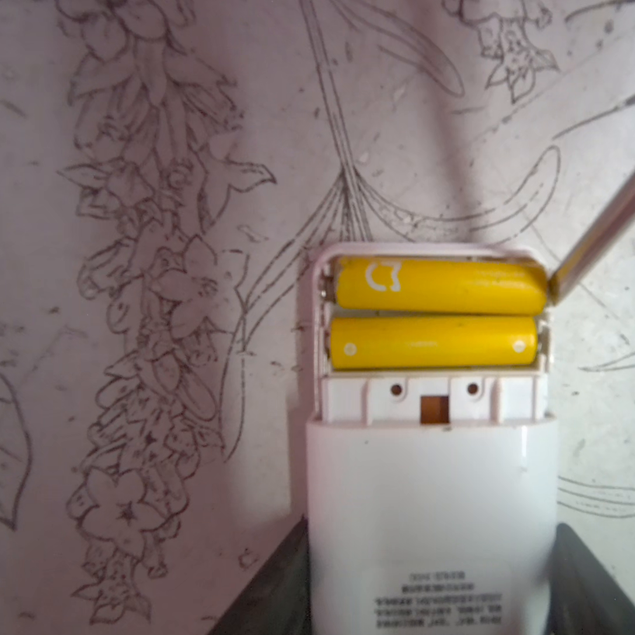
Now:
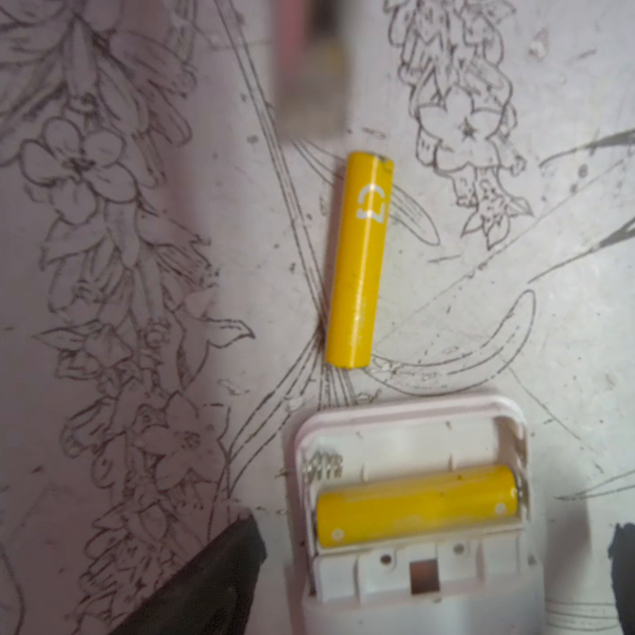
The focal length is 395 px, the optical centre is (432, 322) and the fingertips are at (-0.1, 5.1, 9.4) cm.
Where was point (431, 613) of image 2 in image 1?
[440, 443]
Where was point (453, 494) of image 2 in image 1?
[471, 325]
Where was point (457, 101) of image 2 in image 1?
out of view
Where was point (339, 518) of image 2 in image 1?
[353, 334]
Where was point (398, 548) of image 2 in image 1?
[410, 379]
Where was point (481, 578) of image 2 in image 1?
[494, 419]
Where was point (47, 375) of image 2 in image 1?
[69, 212]
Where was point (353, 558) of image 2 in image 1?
[362, 382]
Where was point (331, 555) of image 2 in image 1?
[340, 377]
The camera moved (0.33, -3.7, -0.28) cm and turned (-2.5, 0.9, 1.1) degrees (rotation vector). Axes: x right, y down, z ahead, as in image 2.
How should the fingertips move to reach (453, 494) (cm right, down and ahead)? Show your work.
In image 1: (471, 325)
Lens distortion: small
Corrected for the turn = (471, 325) rotated by (2.5, -0.9, -1.1) degrees = (465, 307)
Disparity in y = 307 − 494 = -187 px
Pixels from centre = 307 − 322 = -15 px
Depth = (focal length × move down − pixels from centre × move ahead) ÷ disparity = (395 × (-3.7) − (-15) × (-0.28)) ÷ (-187) = (-1461.5 − 4.2) ÷ (-187) = -1465.7 ÷ (-187) = 7.8 cm
Right of the camera ≈ 0.4 cm
Down from the camera ≈ 3.2 cm
Offset = (right, down, depth) − fingertips = (0.4, 3.2, 7.8) − (-0.1, 5.1, 9.4) = (0.5, -1.9, -1.6) cm
Is that point where the fingertips would close? no
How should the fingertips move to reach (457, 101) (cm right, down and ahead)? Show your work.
In image 1: out of view, so can't triangulate
Depth ≈ 9.1 cm
Right of the camera ≈ 0.6 cm
Down from the camera ≈ -4.8 cm
Offset = (right, down, depth) − fingertips = (0.6, -4.8, 9.1) − (-0.1, 5.1, 9.4) = (0.7, -9.9, -0.3) cm
Is that point where the fingertips would close? no
